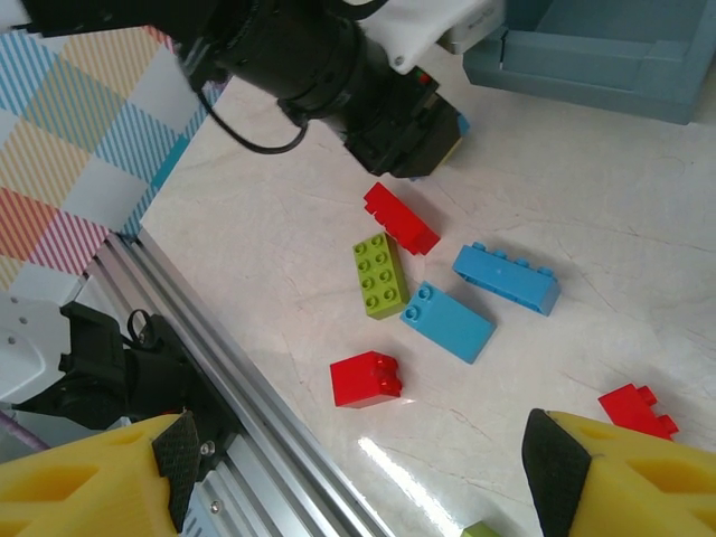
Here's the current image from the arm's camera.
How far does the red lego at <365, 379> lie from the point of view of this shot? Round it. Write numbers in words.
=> twelve inches
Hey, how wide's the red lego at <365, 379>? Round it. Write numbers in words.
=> two inches
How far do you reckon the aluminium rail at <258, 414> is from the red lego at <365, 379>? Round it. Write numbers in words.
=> five inches
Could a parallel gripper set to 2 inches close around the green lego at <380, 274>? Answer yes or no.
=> yes
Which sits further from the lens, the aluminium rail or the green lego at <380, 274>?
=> the aluminium rail
